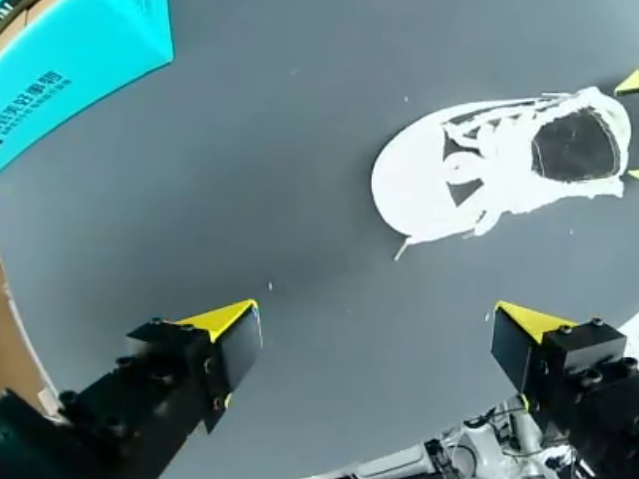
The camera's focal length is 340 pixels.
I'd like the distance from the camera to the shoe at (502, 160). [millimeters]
Along the camera's viewing axis, the shoe at (502, 160) is 189 mm out.
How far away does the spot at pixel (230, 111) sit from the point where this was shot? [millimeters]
From the viewpoint of this photo, the spot at pixel (230, 111) is 264 mm away.
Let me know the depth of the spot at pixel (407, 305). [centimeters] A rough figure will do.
The spot at pixel (407, 305) appears at a camera distance of 28 cm.
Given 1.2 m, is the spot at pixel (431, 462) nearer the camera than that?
yes
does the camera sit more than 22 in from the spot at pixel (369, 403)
no
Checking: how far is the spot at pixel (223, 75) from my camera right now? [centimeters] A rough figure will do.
From the viewpoint of this photo, the spot at pixel (223, 75) is 26 cm away.
